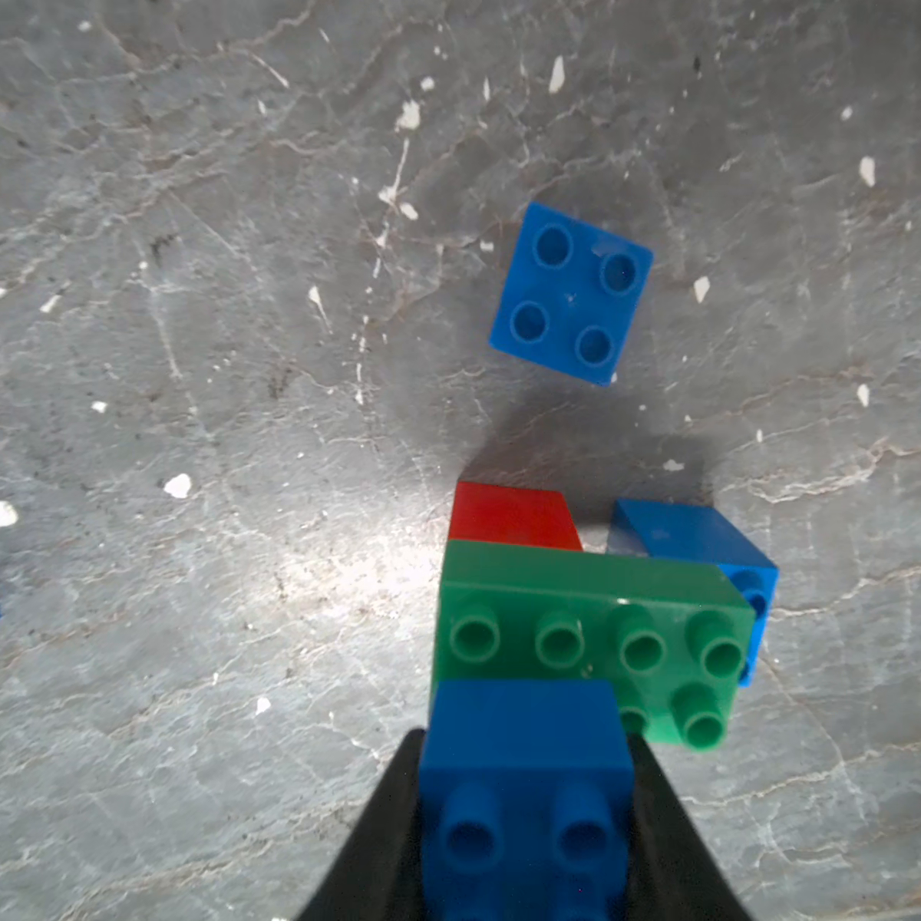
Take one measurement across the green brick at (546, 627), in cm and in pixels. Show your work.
Real size ≈ 6.1 cm
Edge pixels: (439, 608), (742, 664)
Apparent size = sqrt((742 - 439)^2 + (664 - 608)^2) = 308 px
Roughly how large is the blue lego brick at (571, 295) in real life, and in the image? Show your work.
Real size ≈ 3.1 cm
Edge pixels: (508, 274), (632, 316)
Apparent size = sqrt((632 - 508)^2 + (316 - 274)^2) = 131 px
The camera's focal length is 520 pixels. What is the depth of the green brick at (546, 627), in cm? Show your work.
Depth = focal length * real size / apparent size = 520 * 6.1 / 308 = 10.3 cm
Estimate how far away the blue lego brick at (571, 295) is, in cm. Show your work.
Depth = focal length * real size / apparent size = 520 * 3.1 / 131 = 12.3 cm
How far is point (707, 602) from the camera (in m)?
0.103
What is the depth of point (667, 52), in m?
0.127
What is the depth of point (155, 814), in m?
0.177
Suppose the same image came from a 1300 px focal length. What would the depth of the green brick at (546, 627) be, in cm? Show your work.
Depth = focal length * real size / apparent size = 1300 * 6.1 / 308 = 25.7 cm
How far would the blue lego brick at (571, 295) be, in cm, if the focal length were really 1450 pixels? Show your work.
Depth = focal length * real size / apparent size = 1450 * 3.1 / 131 = 34.3 cm
